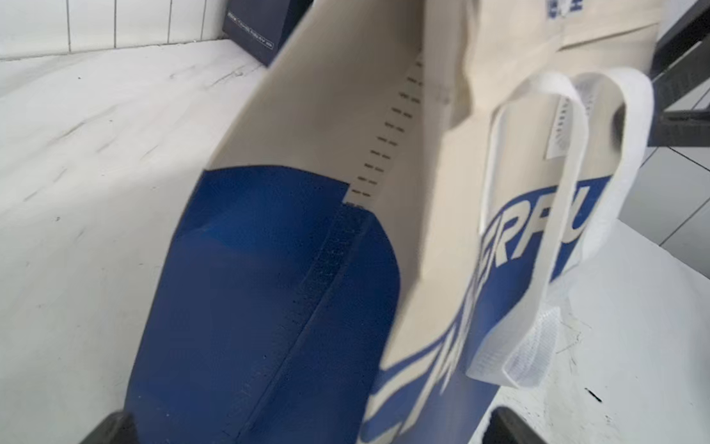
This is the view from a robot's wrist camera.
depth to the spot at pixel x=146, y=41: 54.4 cm
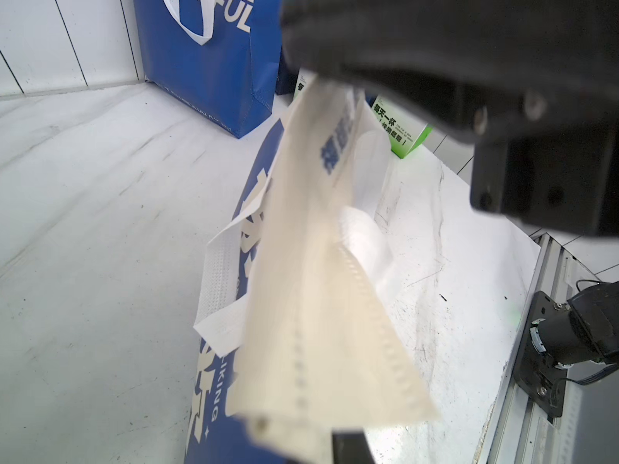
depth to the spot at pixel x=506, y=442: 29.8 cm
